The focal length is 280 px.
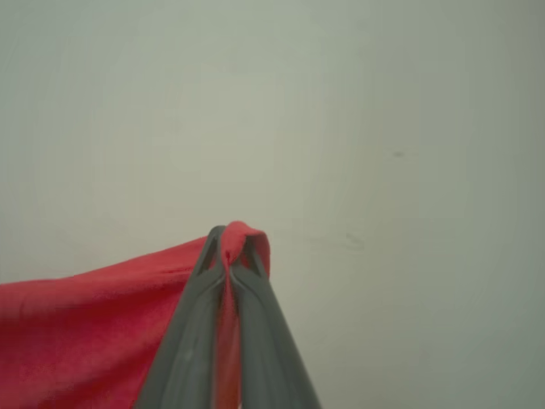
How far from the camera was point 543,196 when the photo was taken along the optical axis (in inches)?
13.40

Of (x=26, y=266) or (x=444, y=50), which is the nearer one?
(x=26, y=266)

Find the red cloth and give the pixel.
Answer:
[15,335]

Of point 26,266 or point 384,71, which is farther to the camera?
point 384,71

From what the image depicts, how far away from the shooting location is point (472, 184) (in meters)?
0.337

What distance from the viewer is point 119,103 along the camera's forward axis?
0.380 metres

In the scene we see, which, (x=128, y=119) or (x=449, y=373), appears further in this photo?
(x=128, y=119)

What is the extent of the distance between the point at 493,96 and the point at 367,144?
0.625 feet

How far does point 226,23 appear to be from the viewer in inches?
17.65

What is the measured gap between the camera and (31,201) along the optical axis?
0.324 meters

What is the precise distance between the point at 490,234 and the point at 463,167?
0.083m

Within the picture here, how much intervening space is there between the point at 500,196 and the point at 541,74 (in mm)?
212

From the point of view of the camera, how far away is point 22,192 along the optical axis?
12.85 inches

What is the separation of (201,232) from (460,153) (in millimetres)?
324

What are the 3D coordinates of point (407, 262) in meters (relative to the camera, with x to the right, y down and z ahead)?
(0.143, 0.062, 0.308)

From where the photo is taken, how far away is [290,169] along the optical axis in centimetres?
34.1

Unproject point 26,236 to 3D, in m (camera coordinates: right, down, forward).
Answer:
(-0.317, 0.039, 0.316)

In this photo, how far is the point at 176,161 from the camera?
0.347 meters
